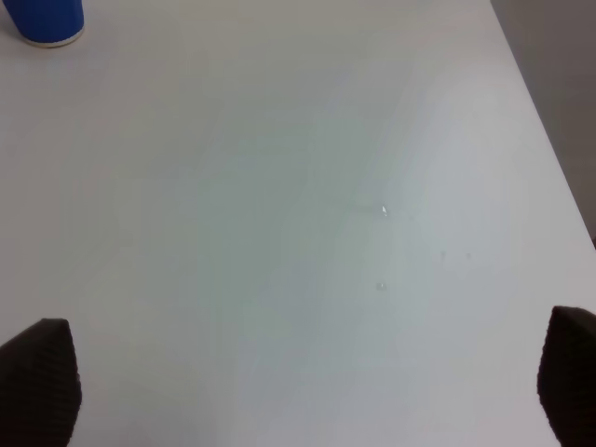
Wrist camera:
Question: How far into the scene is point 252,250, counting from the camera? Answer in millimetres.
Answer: The camera sees point 252,250 at a depth of 391 mm.

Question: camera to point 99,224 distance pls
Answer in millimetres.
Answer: In camera coordinates, point 99,224 has a depth of 395 mm.

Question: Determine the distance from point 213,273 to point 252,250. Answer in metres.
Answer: Between point 213,273 and point 252,250, the distance is 0.032 m.

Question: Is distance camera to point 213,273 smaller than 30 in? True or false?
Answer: True

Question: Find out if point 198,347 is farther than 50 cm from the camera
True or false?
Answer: False

